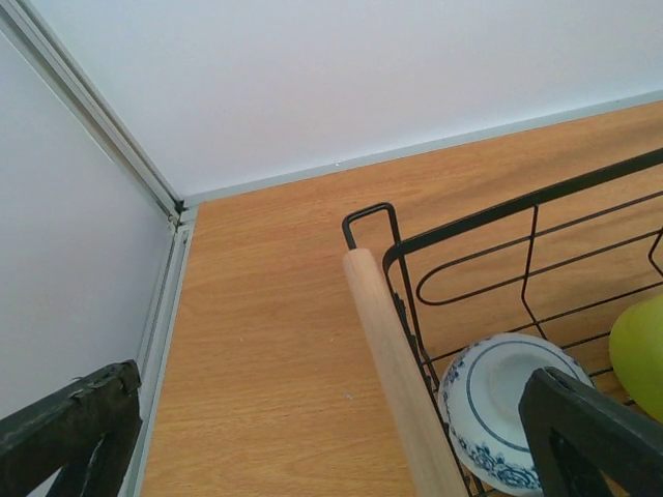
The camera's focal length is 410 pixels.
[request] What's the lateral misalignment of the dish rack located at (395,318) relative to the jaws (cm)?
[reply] right: 3.0 cm
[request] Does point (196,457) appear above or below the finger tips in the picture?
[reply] below
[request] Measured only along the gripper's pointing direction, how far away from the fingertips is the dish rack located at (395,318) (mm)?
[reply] 91 mm
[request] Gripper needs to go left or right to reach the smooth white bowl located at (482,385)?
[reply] right
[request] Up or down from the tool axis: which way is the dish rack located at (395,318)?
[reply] down
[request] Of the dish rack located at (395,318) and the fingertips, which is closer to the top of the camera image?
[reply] the dish rack located at (395,318)
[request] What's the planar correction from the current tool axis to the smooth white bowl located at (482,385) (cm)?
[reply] right: 10.6 cm, down: 14.2 cm
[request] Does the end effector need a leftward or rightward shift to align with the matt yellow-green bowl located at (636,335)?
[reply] right
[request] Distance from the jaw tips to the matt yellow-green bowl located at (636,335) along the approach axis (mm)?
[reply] 164 mm
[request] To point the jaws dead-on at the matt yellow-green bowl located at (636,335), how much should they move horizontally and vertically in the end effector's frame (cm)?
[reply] right: 21.9 cm, down: 11.3 cm
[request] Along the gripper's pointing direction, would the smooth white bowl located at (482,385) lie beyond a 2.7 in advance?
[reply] yes
